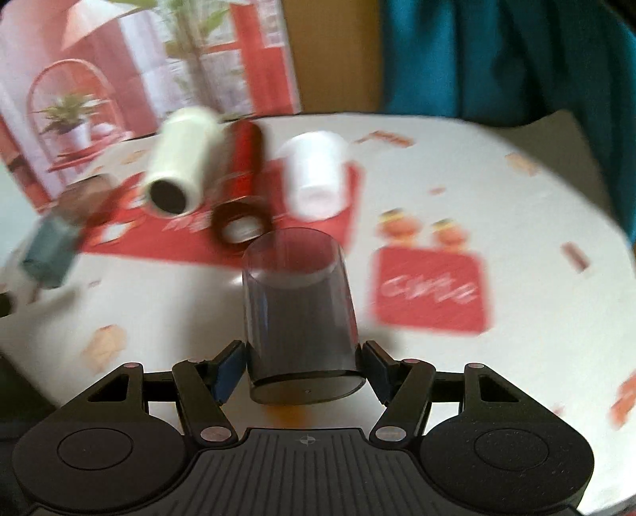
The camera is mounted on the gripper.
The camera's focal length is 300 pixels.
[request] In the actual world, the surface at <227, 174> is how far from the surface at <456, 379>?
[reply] 24.8 centimetres
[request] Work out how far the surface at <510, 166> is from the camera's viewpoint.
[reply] 30.2 centimetres
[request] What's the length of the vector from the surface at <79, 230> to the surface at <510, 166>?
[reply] 58.2 centimetres
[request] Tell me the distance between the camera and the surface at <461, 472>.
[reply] 4.1 centimetres
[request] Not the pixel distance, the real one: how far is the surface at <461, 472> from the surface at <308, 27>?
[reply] 66.5 centimetres
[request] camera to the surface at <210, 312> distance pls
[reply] 23.3 centimetres
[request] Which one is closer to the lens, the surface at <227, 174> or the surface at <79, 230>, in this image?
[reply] The surface at <227, 174>
